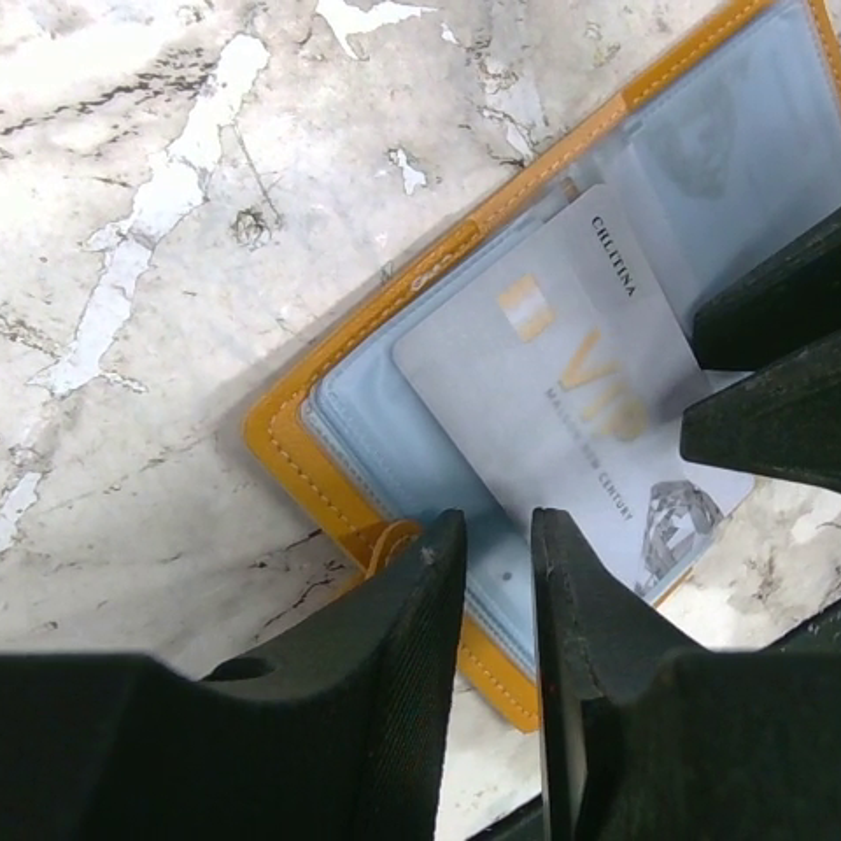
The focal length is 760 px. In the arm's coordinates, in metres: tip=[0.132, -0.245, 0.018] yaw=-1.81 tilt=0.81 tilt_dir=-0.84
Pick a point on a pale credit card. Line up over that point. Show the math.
Pale credit card: pixel (556, 377)
Spot straight below the gripper: (485, 516)
Error right in the picture ≈ 0.015 m
Error up in the picture ≈ 0.027 m
Picture right, in the arm's axes = (cos(yaw), sin(yaw)) = (cos(-1.81), sin(-1.81)) = (-0.237, -0.972)
Picture up, in the arm's axes = (-sin(yaw), cos(yaw)) = (0.972, -0.237)
Move = error right * picture right + error up * picture up = 0.015 * (-0.237, -0.972) + 0.027 * (0.972, -0.237) = (0.023, -0.021) m
Goal = tip + move = (0.132, -0.245) + (0.023, -0.021) = (0.155, -0.266) m
Length of the move = sqrt(0.023^2 + (-0.021)^2) = 0.031 m
Lined up before moving (within 0.02 m)? 0.031 >= 0.02, so no
